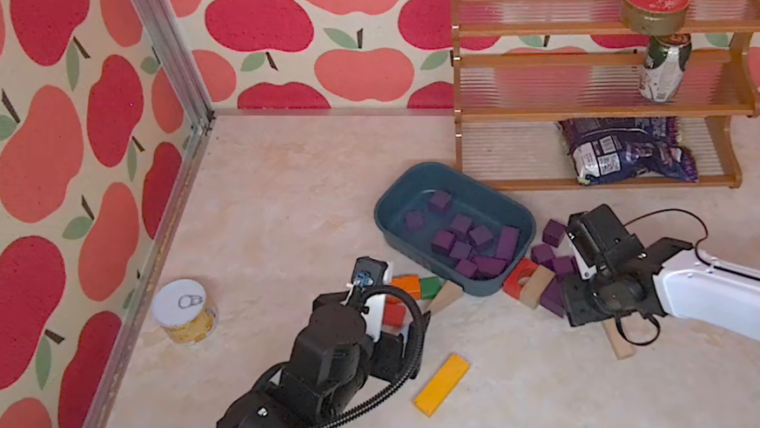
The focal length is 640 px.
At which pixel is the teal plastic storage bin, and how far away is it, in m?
(445, 222), 1.047 m
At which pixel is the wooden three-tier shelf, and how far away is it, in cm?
(556, 86), 121.7 cm
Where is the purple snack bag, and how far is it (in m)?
(601, 148), 1.077 m
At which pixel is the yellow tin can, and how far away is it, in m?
(184, 309), 0.908 m
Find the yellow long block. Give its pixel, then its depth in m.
(445, 380), 0.895 m
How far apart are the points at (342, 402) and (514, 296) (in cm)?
38.0
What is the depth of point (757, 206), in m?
1.103
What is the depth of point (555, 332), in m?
0.949
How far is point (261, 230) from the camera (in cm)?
106.8
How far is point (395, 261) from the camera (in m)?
1.015
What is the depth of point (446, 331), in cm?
95.2
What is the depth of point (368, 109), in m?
1.269
